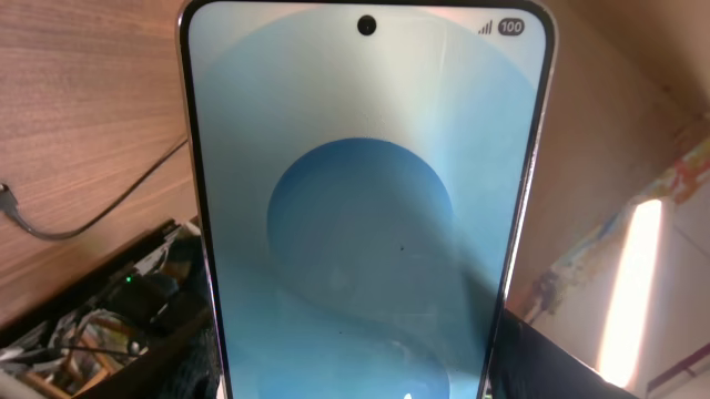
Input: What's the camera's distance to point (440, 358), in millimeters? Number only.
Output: 93
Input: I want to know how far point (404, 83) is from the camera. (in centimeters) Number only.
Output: 7.2
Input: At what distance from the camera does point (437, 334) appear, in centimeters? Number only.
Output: 9.1
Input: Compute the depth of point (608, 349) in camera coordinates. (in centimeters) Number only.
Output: 209.5
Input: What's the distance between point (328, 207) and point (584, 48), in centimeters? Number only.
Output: 87.0
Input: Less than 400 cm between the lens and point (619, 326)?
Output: yes
